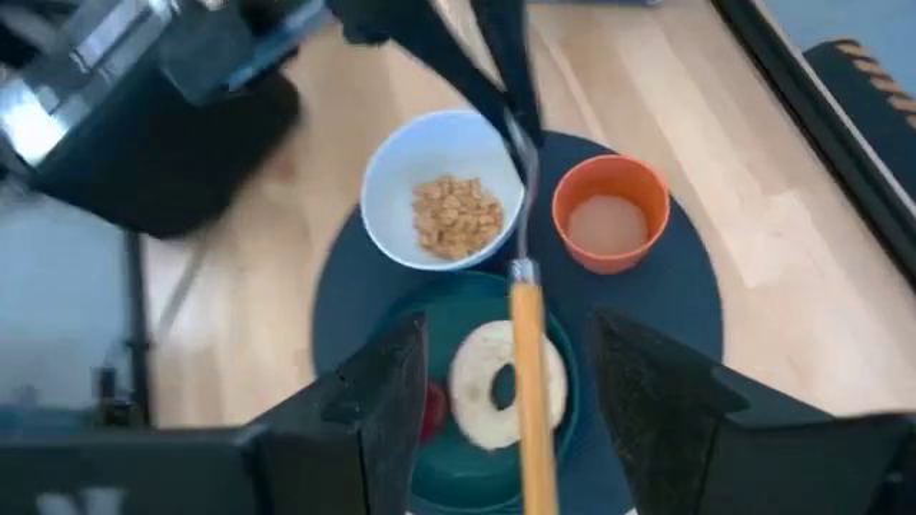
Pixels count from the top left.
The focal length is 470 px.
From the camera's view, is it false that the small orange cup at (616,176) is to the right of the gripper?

no

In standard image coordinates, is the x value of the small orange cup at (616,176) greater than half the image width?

yes

